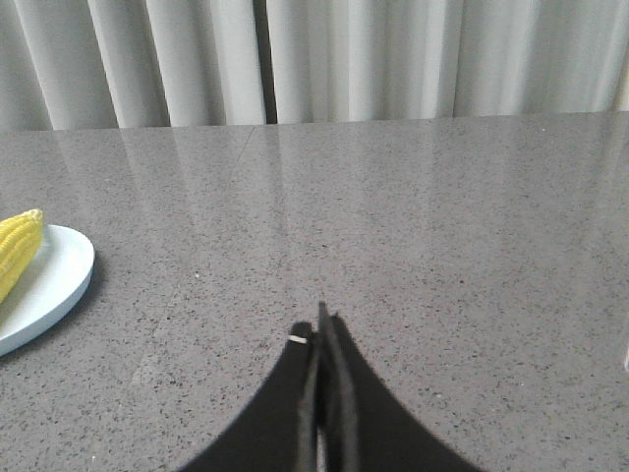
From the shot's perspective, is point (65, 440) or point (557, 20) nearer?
point (65, 440)

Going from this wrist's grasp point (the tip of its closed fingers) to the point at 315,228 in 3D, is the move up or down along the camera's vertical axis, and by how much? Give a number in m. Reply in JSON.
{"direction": "up", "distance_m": 0.028}

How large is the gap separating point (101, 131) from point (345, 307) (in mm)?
579

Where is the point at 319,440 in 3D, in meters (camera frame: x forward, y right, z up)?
(0.099, 0.002, -0.044)

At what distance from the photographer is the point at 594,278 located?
38.7 cm

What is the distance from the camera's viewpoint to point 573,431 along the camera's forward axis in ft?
0.892

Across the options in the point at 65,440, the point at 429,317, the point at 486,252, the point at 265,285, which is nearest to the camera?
the point at 65,440

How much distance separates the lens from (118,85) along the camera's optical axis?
0.749 metres

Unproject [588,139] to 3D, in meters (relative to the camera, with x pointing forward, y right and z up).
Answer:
(0.641, 0.363, 0.112)

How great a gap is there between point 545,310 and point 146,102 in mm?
662

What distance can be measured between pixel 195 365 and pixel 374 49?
0.539 m

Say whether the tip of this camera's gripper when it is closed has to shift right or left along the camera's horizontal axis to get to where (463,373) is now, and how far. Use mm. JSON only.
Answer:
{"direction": "right", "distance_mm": 94}

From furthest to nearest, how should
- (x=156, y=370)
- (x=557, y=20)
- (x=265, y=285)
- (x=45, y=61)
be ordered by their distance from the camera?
(x=45, y=61), (x=557, y=20), (x=265, y=285), (x=156, y=370)

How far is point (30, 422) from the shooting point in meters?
0.296

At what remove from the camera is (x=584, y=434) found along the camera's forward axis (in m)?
0.270

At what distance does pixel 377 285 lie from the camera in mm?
393

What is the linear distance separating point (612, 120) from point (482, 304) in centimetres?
49.1

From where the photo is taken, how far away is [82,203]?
0.556 m

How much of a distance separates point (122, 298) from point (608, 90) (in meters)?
0.723

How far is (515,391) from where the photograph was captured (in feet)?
0.974

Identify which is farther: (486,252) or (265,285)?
(486,252)

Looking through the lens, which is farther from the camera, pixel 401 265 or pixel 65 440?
pixel 401 265

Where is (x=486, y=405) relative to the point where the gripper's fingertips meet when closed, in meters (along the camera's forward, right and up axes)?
(0.173, 0.101, -0.075)

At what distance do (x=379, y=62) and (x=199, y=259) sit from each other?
17.25 inches

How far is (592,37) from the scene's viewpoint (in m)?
0.692

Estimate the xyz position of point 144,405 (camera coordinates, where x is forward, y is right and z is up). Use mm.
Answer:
(303, -103, -112)

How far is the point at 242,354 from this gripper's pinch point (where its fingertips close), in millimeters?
232
